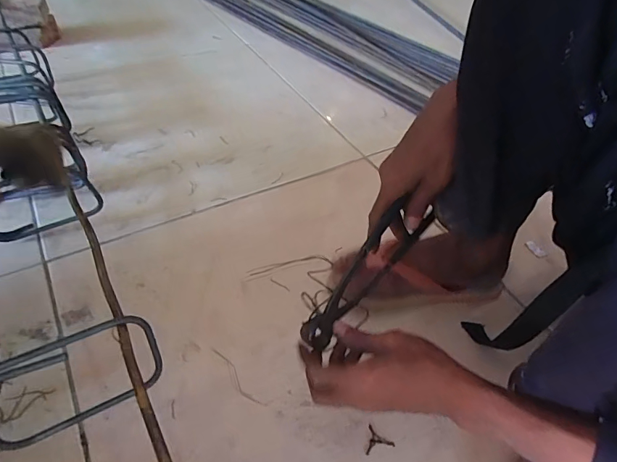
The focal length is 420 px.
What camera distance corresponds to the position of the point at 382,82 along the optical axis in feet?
2.83

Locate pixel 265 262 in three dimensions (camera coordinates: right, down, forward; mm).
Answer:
(-57, 42, 557)

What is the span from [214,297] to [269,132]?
34.2cm

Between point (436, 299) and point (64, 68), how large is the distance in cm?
76.9

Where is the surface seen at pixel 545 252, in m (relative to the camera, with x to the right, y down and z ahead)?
(0.333, 0.030, 0.570)

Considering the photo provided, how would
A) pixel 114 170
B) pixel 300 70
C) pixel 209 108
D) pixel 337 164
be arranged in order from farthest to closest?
pixel 300 70
pixel 209 108
pixel 337 164
pixel 114 170

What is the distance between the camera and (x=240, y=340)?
1.561 ft

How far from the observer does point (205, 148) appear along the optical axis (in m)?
0.70

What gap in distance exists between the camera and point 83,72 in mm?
795

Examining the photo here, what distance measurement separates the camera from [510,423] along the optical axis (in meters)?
0.30

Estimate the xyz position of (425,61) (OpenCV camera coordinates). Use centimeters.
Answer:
(26.1, -37.7, 91.1)

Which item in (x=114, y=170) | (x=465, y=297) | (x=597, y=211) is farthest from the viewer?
(x=114, y=170)

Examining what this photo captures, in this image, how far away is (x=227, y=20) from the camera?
0.99 meters

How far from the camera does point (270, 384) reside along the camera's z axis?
44.1cm

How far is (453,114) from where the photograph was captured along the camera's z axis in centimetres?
35.5

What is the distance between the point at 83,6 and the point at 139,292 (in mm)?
713

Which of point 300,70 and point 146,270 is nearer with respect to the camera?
point 146,270

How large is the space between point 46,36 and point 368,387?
0.89m

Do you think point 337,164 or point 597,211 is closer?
point 597,211

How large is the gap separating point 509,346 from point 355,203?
0.967 feet

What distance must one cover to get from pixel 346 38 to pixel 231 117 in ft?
1.23

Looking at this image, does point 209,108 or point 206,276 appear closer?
point 206,276

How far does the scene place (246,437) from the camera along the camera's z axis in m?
0.41
